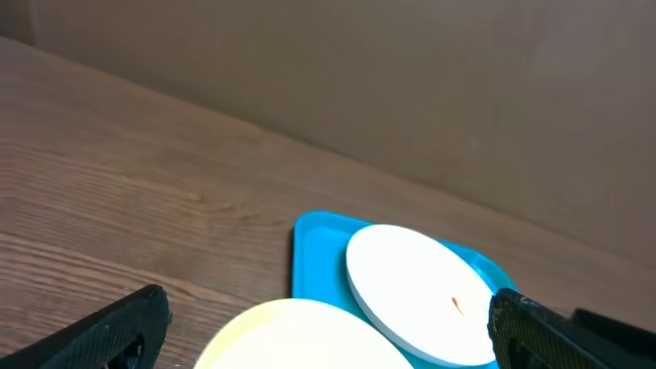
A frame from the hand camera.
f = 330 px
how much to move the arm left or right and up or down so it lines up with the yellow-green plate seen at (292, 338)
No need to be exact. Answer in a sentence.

Go 27 mm to the left and 141 mm down.

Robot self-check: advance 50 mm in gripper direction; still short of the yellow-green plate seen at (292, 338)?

Yep

